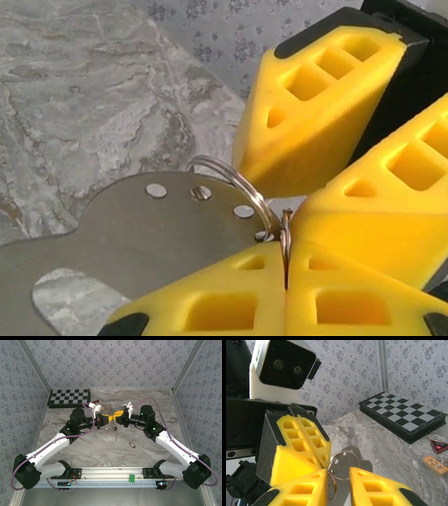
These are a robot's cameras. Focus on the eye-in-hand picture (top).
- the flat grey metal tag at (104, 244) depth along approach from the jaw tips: 0.008 meters
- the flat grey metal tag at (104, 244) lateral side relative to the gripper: left
